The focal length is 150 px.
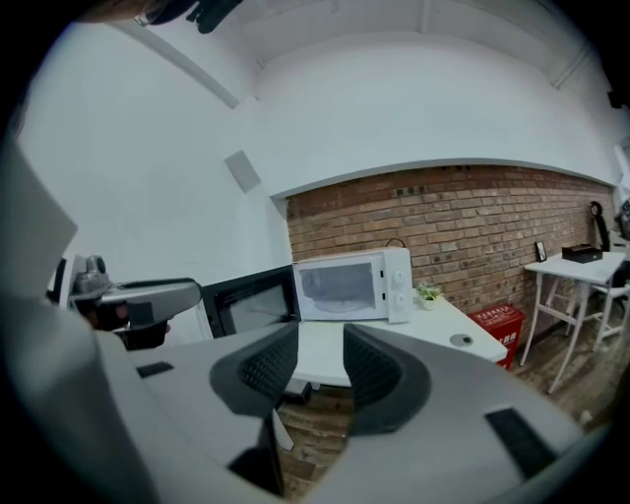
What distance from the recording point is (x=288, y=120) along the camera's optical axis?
2.627 ft

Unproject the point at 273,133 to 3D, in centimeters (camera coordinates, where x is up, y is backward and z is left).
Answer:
(79.5, -83.6, 30.7)

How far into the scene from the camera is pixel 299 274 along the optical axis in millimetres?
574

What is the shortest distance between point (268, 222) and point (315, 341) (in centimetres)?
65.3

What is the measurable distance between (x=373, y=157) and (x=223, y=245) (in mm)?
889

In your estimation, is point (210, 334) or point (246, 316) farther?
point (246, 316)

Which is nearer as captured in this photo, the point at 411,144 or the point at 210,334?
the point at 210,334

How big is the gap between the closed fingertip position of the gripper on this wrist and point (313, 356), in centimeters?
34.6

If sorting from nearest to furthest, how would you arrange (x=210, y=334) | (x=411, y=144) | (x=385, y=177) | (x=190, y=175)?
(x=210, y=334) < (x=190, y=175) < (x=411, y=144) < (x=385, y=177)

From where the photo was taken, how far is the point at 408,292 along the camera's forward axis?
417 millimetres

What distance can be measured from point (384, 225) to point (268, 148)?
0.896 metres

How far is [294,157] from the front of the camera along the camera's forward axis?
797mm

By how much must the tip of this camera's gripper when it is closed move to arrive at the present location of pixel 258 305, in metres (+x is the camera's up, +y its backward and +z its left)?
(-0.110, -0.296, 0.168)

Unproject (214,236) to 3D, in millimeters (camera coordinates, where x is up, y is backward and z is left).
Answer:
(64, -628, 501)

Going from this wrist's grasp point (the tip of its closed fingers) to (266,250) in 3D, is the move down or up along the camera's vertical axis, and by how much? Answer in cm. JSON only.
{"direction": "up", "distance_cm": 5.1}

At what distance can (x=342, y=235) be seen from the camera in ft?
2.908

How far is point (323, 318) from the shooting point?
1.798 ft

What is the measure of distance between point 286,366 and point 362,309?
481 mm

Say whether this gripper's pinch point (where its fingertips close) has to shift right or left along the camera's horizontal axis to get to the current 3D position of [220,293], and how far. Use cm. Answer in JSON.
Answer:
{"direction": "left", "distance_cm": 21.4}

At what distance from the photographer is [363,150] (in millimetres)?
686

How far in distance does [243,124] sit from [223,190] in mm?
483

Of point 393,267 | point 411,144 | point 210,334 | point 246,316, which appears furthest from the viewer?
point 411,144

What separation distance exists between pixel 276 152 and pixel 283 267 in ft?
2.532

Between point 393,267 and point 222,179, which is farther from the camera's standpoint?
point 222,179

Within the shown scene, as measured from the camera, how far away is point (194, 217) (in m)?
0.539

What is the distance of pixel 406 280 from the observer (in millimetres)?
414

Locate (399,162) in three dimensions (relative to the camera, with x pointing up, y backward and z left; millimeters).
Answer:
(445, -639, -412)
